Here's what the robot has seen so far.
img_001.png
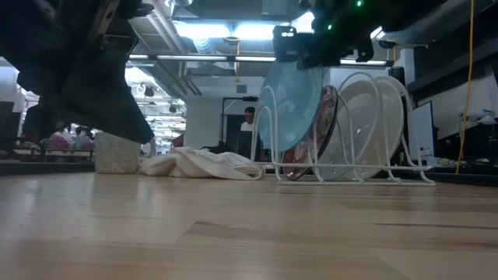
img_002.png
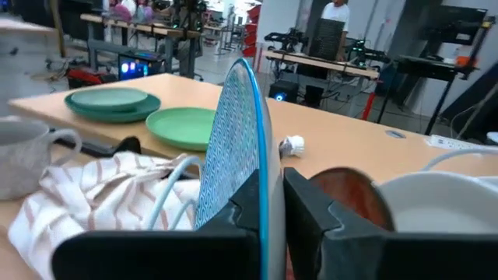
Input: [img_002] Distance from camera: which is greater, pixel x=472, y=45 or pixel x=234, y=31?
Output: pixel x=234, y=31
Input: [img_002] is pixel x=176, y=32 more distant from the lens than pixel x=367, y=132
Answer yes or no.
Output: Yes.
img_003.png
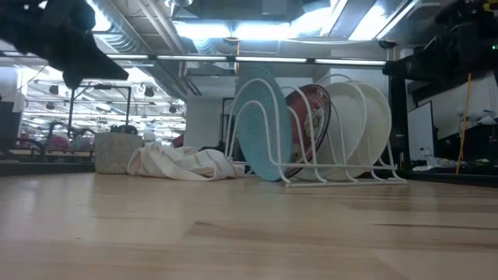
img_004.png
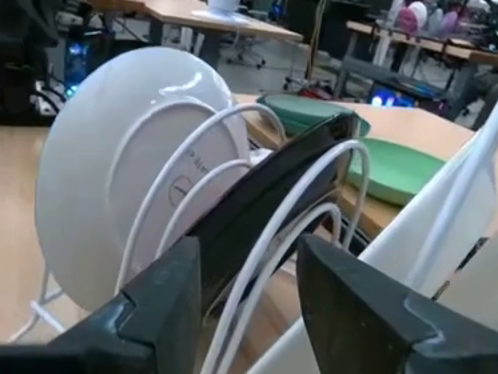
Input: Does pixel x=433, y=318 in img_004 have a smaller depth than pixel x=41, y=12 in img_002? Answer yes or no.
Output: Yes.
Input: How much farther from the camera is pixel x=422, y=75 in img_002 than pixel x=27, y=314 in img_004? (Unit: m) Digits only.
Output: 2.71
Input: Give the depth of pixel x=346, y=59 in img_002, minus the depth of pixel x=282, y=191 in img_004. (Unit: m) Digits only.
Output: 3.13
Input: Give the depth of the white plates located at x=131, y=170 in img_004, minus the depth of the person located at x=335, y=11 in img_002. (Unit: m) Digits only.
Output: -3.08
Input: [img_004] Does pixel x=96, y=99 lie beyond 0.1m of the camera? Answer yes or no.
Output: Yes.
